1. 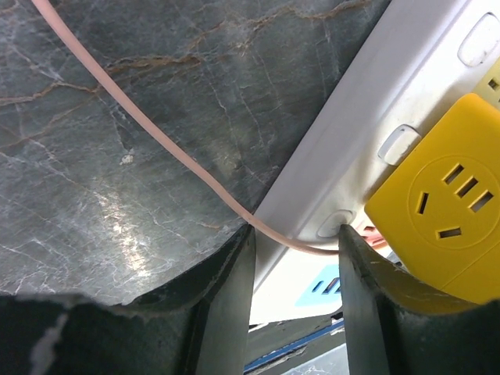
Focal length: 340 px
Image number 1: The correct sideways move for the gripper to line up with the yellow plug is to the right.
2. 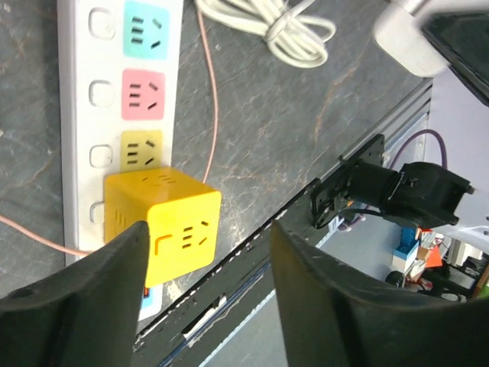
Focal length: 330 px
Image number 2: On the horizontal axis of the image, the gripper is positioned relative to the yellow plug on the right.
